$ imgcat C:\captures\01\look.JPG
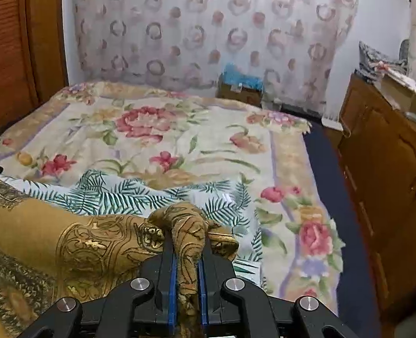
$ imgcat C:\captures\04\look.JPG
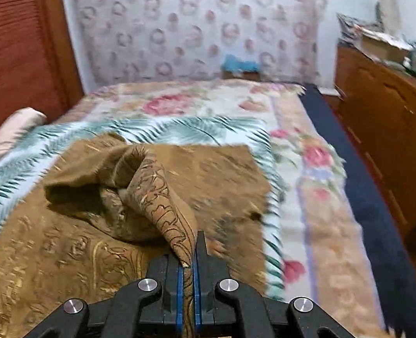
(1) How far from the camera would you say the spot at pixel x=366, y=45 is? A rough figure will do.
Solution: About 4 feet.
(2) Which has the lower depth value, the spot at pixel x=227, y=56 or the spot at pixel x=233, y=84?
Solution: The spot at pixel x=233, y=84.
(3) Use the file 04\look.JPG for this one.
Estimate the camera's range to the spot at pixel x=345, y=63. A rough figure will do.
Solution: About 5 feet.
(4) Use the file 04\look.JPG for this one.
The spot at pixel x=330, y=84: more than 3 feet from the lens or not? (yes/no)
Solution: Yes.
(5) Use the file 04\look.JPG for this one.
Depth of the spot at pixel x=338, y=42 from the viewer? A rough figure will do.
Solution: About 6 feet.
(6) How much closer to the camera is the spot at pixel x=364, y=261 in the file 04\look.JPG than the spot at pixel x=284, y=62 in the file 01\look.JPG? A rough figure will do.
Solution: 4 feet.
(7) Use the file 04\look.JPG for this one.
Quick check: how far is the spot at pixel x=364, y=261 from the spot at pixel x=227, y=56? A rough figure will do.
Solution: About 6 feet.
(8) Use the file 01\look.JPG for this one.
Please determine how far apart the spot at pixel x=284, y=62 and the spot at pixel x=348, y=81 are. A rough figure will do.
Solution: About 2 feet.
